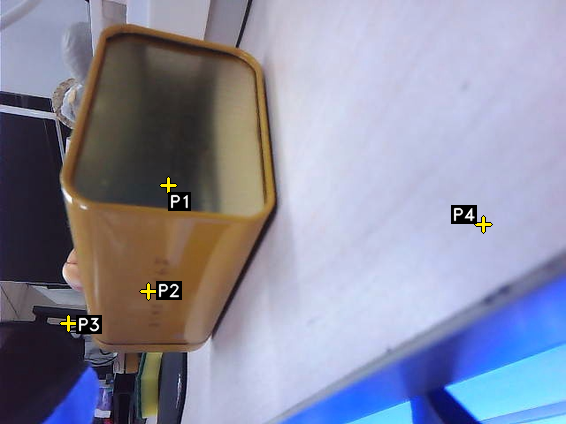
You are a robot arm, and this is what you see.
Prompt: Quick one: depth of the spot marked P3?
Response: Roughly 1.463m

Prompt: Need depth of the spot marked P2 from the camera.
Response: Roughly 0.152m

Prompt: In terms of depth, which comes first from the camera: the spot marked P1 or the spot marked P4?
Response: The spot marked P4

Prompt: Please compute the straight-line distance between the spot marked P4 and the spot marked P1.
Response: Roughly 0.092m

